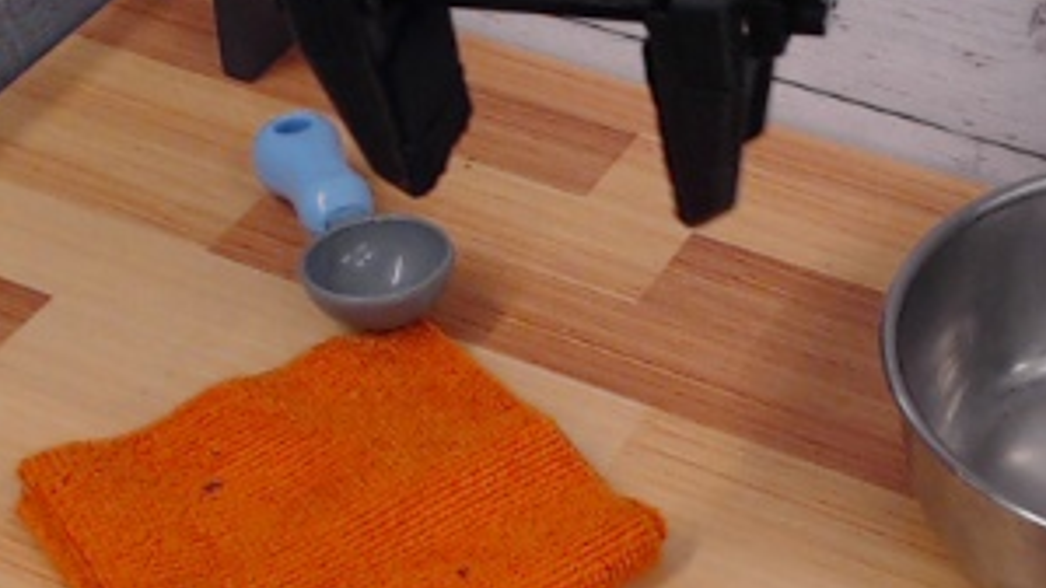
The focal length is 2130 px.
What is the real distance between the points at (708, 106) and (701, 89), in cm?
0.4
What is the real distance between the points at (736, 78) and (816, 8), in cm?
1.7
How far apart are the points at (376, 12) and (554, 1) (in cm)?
3.1
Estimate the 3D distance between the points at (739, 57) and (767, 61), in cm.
3.0
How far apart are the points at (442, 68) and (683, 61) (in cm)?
6.6
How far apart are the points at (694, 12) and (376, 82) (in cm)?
6.3
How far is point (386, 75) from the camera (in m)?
0.36
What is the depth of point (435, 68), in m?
0.38
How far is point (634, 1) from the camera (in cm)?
34.1
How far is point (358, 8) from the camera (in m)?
0.35
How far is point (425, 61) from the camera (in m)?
0.38
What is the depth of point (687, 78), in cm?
33.8
